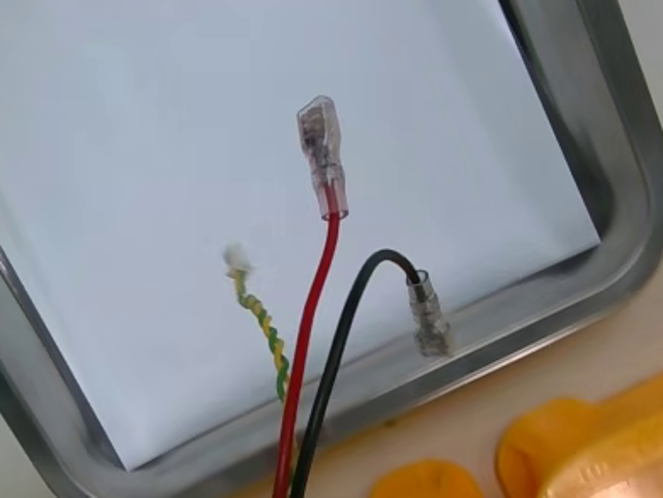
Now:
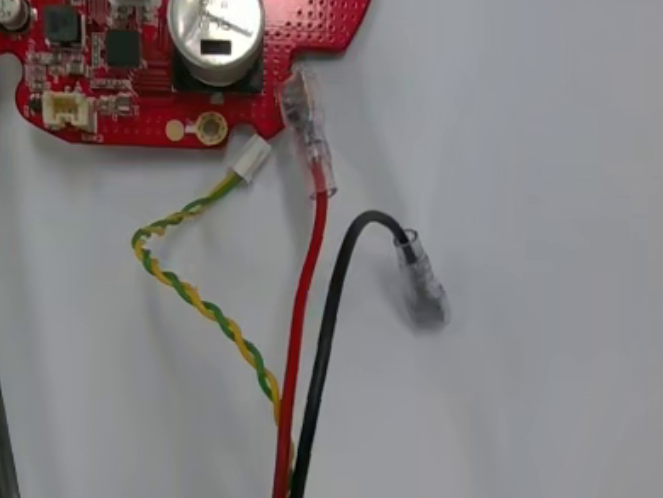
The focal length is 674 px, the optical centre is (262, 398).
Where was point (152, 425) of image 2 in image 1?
[23, 123]
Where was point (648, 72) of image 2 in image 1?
out of view
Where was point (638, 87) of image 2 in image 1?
out of view
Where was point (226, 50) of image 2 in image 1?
out of view
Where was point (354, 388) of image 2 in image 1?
[114, 50]
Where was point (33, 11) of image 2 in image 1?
out of view
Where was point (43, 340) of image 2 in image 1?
out of view
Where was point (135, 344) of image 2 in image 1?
out of view
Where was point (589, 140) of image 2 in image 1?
out of view
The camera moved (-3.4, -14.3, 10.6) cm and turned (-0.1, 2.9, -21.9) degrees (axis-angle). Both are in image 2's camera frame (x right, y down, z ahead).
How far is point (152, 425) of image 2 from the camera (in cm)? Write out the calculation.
Match in image 1: (23, 123)
Lens distortion: small
Corrected for the turn = (23, 123) rotated by (0.1, -2.9, 21.9) degrees = (108, 41)
Shift in y = 41 - 425 = -384 px
Pixels from centre = 41 - 398 = -357 px
Depth = (focal length * move down - pixels from centre * move ahead) / shift = (674 * (-14.3) - (-357) * 10.6) / (-384) = (-9638.2 - (-3784.2)) / (-384) = -5854 / (-384) = 15.2 cm
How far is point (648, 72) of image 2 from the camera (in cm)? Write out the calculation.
Match in image 1: out of view, so can't triangulate
Estimated depth: about 12.3 cm
